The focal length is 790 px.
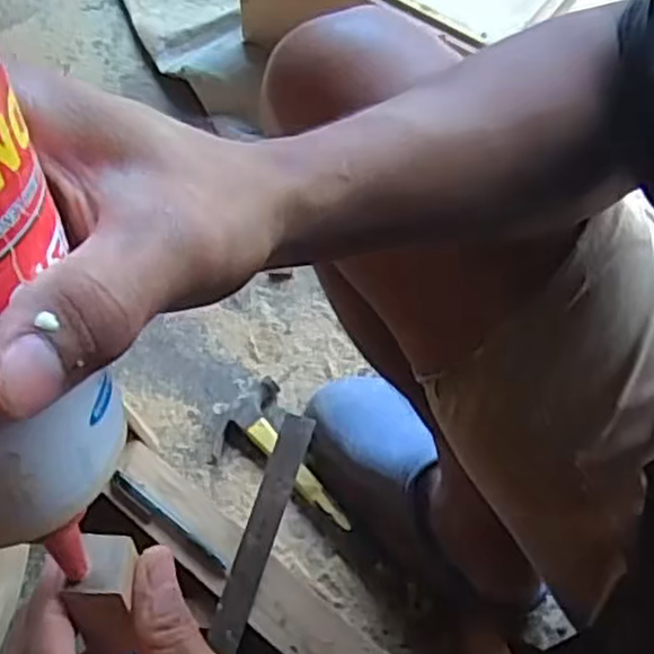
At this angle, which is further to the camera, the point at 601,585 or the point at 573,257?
the point at 601,585

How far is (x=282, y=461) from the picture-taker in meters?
0.70

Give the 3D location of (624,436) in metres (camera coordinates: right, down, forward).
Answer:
(0.161, 0.060, 0.453)

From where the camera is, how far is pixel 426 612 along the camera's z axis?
0.71 m

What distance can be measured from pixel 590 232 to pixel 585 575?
209 mm

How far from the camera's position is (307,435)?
706mm

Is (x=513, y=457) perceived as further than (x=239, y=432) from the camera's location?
No

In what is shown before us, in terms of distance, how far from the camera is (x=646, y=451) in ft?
1.49

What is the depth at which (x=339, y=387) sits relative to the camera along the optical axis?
766 millimetres

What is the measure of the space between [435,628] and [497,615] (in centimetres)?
5.4

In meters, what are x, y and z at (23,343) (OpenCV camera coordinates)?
(-0.062, 0.003, 0.155)

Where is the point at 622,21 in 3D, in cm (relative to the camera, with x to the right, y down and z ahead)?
(12.7, -13.2, 35.6)

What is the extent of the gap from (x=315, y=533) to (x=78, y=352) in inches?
24.20

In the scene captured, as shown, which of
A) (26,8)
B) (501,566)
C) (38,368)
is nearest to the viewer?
(38,368)

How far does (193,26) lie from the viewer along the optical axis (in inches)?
39.72

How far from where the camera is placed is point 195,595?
686 millimetres

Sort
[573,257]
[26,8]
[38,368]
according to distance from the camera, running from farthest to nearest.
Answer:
[26,8] → [573,257] → [38,368]

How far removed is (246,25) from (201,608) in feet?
2.28

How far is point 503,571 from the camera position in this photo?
2.221ft

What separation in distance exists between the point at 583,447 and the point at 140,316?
347mm

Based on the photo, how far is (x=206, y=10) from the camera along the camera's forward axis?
1.03 m

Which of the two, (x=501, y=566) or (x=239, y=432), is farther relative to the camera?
(x=239, y=432)

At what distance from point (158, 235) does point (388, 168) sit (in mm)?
116
